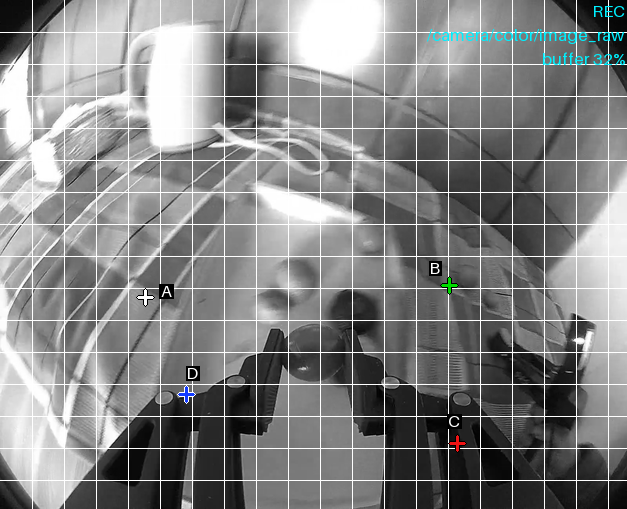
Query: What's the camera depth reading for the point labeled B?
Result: approximately 31.4 centimetres
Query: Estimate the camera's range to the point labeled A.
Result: approximately 17.6 centimetres
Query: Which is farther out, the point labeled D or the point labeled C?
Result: the point labeled D
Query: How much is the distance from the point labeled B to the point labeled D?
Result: approximately 34.7 centimetres
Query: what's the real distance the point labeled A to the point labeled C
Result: approximately 23.1 centimetres
